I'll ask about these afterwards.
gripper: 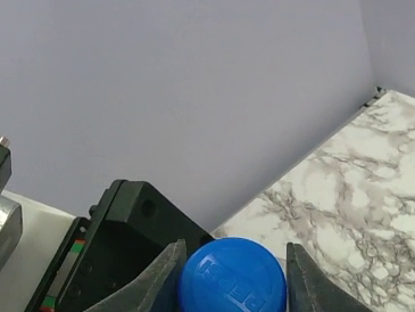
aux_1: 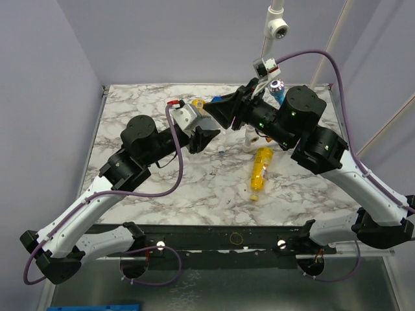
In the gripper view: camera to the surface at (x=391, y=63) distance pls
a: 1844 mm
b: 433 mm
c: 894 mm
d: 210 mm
c
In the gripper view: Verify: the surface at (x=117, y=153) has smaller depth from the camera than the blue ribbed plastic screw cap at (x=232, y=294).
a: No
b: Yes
a
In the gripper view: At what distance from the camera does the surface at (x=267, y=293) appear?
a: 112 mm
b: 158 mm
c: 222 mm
a
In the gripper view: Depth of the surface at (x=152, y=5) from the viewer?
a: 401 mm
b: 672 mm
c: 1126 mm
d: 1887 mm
b
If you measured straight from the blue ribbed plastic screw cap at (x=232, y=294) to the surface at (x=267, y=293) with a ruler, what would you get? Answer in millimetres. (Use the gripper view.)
9 mm
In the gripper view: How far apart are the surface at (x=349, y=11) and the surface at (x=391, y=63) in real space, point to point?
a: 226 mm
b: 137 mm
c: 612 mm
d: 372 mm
b
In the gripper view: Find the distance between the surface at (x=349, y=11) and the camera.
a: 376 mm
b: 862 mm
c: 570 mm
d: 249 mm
b
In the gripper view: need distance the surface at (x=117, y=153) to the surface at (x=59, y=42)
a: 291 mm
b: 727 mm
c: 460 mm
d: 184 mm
d
